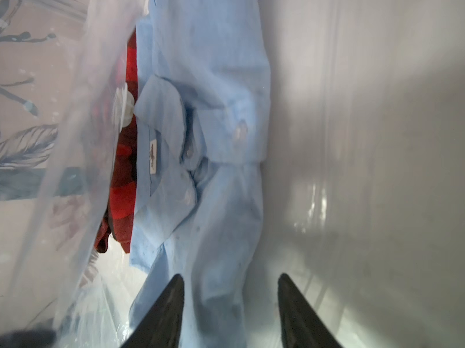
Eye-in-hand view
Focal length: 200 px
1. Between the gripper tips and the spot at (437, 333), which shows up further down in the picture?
the spot at (437, 333)
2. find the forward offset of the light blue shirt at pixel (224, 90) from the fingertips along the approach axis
5.5 centimetres
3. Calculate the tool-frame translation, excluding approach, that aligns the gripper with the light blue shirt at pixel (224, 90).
left by 0.3 centimetres; up by 7.7 centimetres
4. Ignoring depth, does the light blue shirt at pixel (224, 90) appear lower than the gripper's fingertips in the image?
no
